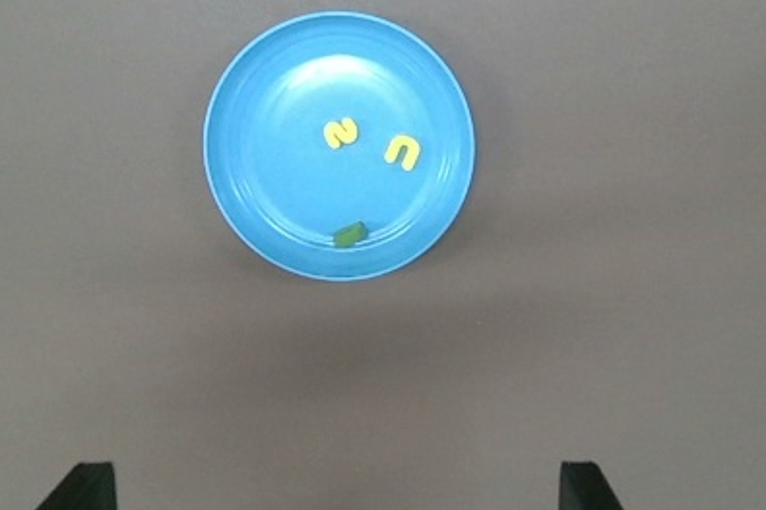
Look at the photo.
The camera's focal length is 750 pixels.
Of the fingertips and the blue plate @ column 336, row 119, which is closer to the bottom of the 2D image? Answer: the fingertips
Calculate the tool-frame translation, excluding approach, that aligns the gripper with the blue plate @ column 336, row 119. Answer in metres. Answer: 0.029 to the left; 0.083 up
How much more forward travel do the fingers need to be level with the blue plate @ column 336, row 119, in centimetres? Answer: 40.7
